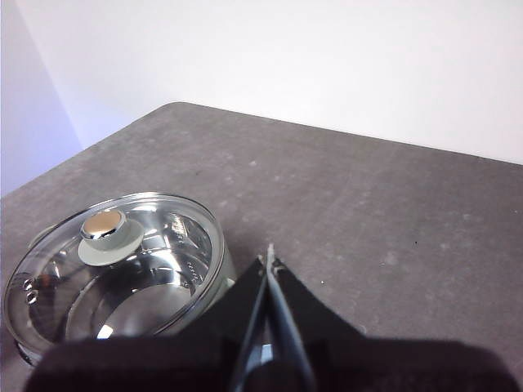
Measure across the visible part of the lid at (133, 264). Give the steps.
Actual span ~ 23.1 cm
Endpoints: (7, 286), (223, 250)
Span in pixels = sqrt((223 - 7)**2 + (286 - 250)**2) = 219 px
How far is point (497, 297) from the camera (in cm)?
48.2
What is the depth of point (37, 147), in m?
1.421
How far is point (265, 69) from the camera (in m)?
0.878
